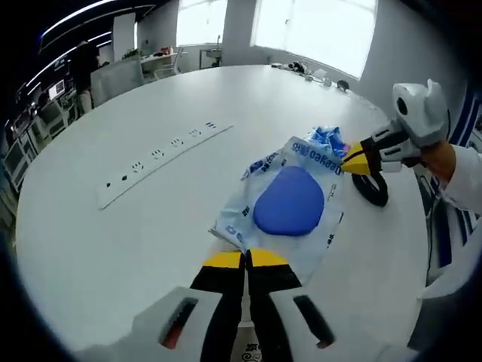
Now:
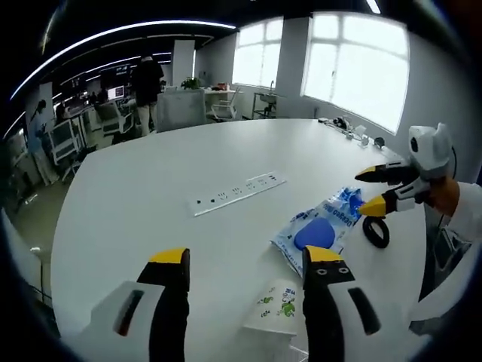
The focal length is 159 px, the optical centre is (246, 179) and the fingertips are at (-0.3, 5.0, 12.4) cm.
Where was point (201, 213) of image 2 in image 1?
[110, 201]
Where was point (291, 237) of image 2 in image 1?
[248, 212]
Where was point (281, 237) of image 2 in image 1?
[231, 216]
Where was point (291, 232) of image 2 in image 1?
[246, 202]
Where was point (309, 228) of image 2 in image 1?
[277, 187]
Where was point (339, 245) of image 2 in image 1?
[332, 209]
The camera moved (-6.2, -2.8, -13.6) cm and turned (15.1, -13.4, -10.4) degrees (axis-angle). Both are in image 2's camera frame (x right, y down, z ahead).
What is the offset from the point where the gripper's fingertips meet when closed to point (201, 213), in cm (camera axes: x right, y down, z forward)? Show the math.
In image 1: (110, 201)
Lens distortion: too large to triangulate
Depth ≈ 33.6 cm
Right of the camera ≈ -9.9 cm
Down from the camera ≈ 7.6 cm
From the fingertips = (right, down, depth) - fingertips = (-9.9, 7.6, 33.6) - (-0.3, 5.0, 12.4) = (-9.6, 2.6, 21.2) cm
If I closed now, would that point be between the fingertips? no
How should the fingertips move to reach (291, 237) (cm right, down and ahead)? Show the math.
In image 1: (248, 212)
Lens distortion: too large to triangulate
Depth ≈ 29.4 cm
Right of the camera ≈ 9.0 cm
Down from the camera ≈ 11.7 cm
From the fingertips = (right, down, depth) - fingertips = (9.0, 11.7, 29.4) - (-0.3, 5.0, 12.4) = (9.3, 6.7, 17.0) cm
If I closed now, would that point be between the fingertips? no
